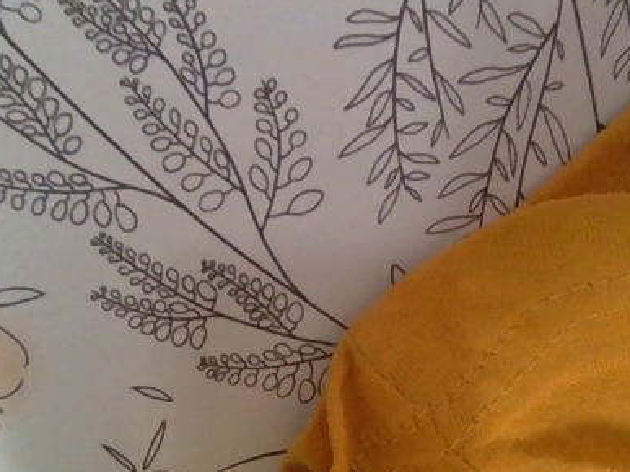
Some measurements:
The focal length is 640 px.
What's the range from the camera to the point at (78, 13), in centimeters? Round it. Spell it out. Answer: Seven centimetres.
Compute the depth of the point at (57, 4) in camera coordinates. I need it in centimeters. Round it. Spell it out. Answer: Seven centimetres.
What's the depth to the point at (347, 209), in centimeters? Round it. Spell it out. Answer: Eight centimetres.
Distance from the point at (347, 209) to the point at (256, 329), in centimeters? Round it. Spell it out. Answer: Two centimetres.
